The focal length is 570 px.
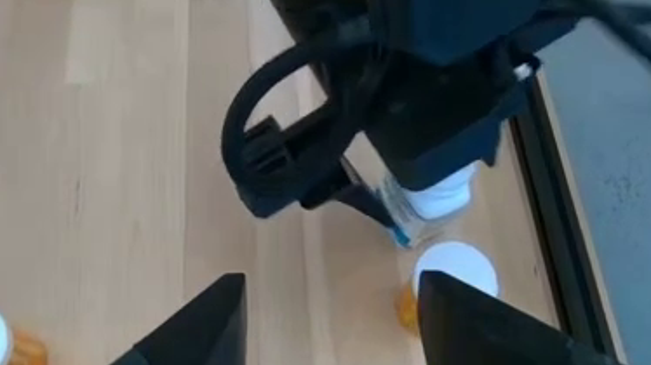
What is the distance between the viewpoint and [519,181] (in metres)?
0.415

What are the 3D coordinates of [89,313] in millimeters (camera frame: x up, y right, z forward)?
(-84, -151, 346)

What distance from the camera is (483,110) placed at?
0.714 ft

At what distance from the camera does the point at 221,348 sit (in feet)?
0.253

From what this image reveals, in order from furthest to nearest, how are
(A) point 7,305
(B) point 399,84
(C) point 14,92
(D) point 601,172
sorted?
1. (D) point 601,172
2. (C) point 14,92
3. (A) point 7,305
4. (B) point 399,84

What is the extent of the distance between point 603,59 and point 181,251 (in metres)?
1.560

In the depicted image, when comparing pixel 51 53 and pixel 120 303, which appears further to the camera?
pixel 51 53

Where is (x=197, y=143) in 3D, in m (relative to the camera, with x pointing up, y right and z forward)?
(0.028, -0.094, 0.408)

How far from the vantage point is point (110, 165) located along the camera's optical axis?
39.3 cm

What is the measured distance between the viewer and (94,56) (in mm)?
434

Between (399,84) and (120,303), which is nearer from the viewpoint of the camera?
(399,84)

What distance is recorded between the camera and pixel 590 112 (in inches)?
60.24

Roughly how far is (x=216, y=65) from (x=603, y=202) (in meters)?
1.243

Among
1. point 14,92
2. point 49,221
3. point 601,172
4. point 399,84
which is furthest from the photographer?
point 601,172

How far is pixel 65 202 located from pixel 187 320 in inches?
13.32

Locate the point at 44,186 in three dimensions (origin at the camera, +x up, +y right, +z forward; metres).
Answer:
(-0.003, -0.199, 0.382)

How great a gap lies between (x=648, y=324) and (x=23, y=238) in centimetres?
133.8

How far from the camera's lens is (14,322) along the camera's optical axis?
339mm

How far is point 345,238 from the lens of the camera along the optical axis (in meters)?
0.385

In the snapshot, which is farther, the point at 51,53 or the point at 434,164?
the point at 51,53

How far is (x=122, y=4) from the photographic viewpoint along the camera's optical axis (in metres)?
0.459

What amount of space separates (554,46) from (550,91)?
0.159m

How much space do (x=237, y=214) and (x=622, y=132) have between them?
140.2cm
